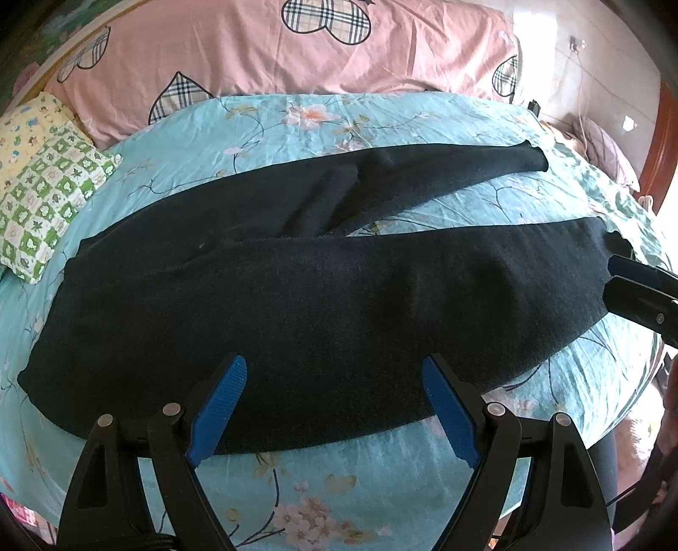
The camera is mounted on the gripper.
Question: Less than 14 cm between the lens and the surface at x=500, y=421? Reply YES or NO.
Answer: YES

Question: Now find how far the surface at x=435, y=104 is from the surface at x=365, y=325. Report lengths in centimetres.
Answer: 57.2 cm

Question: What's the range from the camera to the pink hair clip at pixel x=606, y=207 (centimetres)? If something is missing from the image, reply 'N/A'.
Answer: N/A

